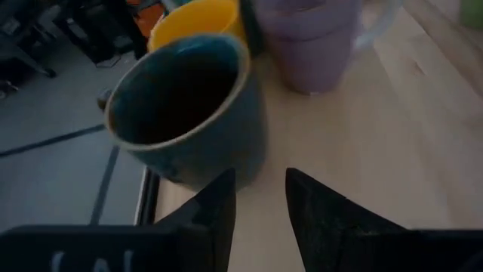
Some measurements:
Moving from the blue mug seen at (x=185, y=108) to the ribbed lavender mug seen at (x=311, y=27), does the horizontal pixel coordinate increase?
yes
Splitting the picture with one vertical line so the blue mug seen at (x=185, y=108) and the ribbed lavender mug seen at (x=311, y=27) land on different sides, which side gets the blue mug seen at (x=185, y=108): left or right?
left
